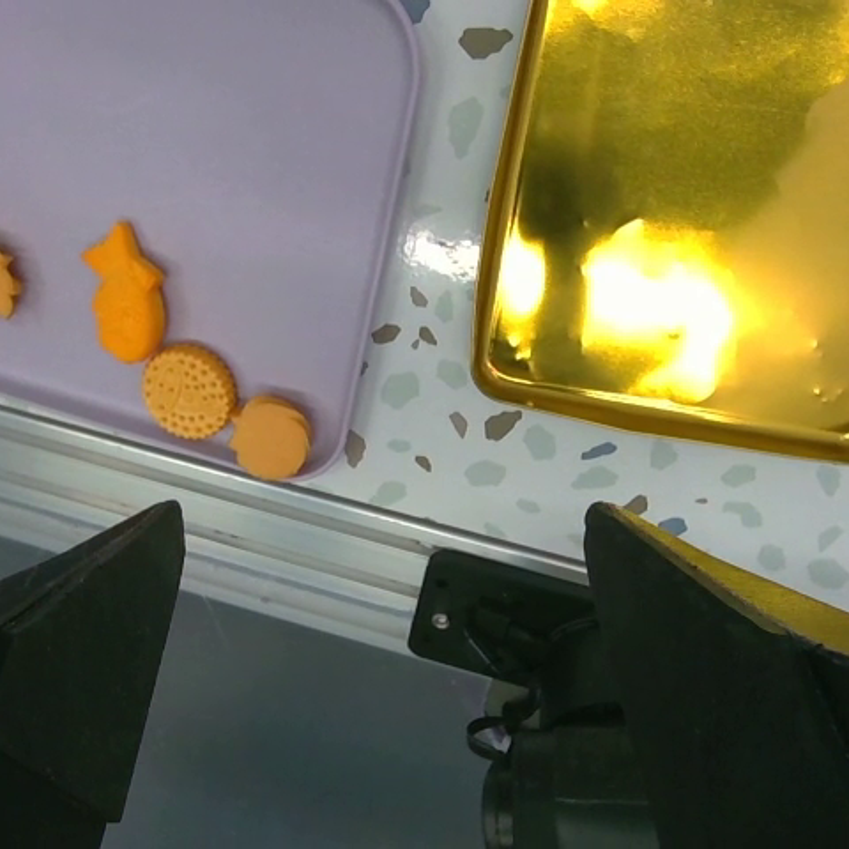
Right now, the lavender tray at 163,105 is 22.9 centimetres from the gripper tips.
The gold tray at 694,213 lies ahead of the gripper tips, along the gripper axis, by 15.4 centimetres.
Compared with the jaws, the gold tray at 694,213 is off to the right.
